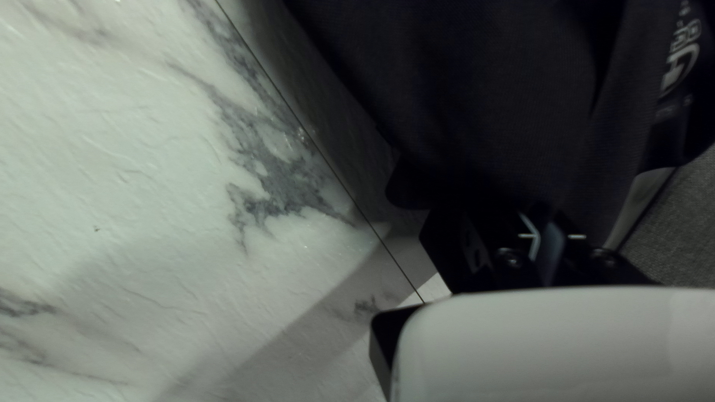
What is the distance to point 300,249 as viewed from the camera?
0.187 metres

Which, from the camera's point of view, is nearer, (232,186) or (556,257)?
(556,257)

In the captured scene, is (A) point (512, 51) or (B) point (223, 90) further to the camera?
(B) point (223, 90)

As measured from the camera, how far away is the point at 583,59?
0.128 m

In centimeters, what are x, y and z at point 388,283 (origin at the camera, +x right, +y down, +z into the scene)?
(2.3, 4.4, 21.6)

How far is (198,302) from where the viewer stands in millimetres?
175

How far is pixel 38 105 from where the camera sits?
129mm

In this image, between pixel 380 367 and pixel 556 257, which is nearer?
pixel 380 367

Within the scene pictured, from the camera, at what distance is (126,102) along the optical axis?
13.8cm

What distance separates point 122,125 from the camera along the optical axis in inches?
5.52

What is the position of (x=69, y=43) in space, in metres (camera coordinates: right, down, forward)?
(-0.089, -0.052, 0.126)

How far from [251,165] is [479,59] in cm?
9.6

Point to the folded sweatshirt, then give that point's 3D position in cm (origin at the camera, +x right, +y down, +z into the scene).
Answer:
[507, 97], at (5.1, -3.4, 12.5)

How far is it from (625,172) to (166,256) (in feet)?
0.598

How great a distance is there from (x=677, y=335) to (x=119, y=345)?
0.188 meters

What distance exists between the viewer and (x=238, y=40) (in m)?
0.145

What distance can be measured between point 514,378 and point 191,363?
16.3cm

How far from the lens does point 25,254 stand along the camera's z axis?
0.142m
